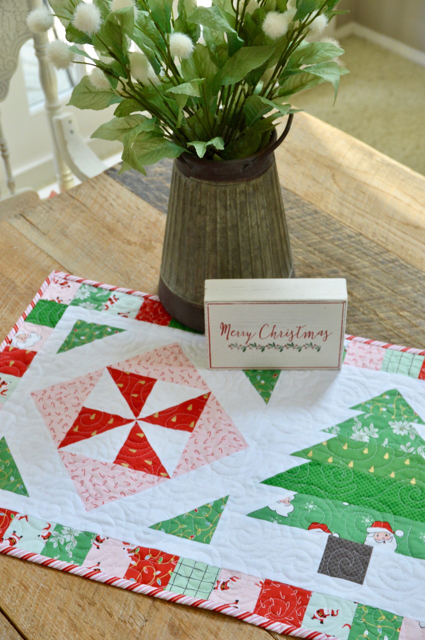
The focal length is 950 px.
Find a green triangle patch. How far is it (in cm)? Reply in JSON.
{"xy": [195, 522], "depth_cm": 99.3}
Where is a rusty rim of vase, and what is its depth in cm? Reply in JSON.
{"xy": [232, 166], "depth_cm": 100.5}
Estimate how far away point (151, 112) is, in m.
0.960
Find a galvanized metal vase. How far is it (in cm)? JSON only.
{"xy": [222, 228], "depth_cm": 105.3}
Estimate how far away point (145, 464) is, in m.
1.040
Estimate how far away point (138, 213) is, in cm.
131.5
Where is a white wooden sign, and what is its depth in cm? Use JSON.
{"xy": [275, 323], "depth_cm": 106.6}
